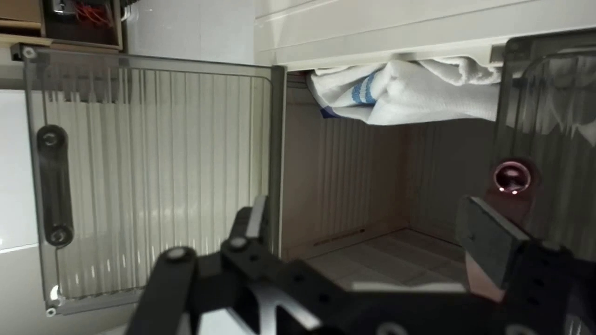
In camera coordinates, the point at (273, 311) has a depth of 10 centimeters.
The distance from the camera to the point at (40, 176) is 25 centimeters.
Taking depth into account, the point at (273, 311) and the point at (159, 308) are 3 centimeters apart.
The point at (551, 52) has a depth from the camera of 15 centimeters.
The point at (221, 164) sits 31 centimeters from the camera.
